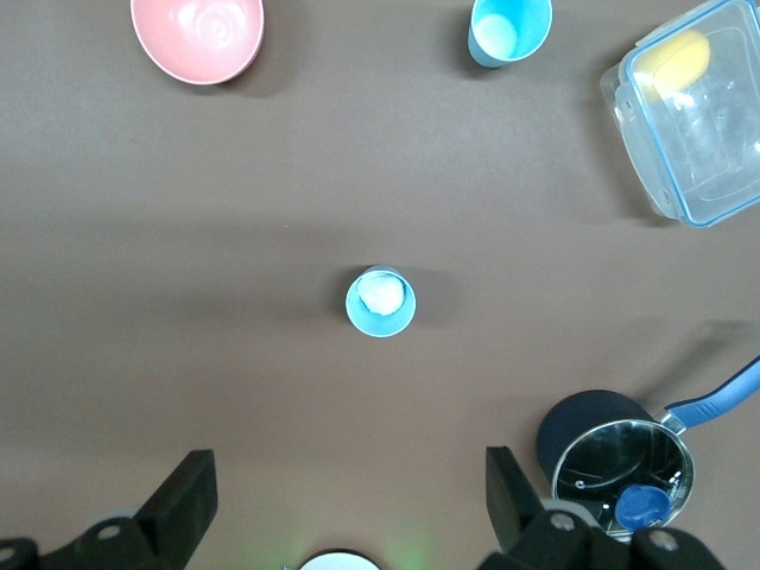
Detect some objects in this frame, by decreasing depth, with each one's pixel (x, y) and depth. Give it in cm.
1. blue saucepan: [599, 450], 59.8 cm
2. white round object: [382, 295], 56.8 cm
3. blue cup: [372, 324], 54.3 cm
4. blue round lid: [639, 506], 51.6 cm
5. blue cup: [501, 32], 50.9 cm
6. pink bowl: [196, 42], 50.6 cm
7. clear plastic container: [684, 102], 48.4 cm
8. yellow object: [667, 69], 46.8 cm

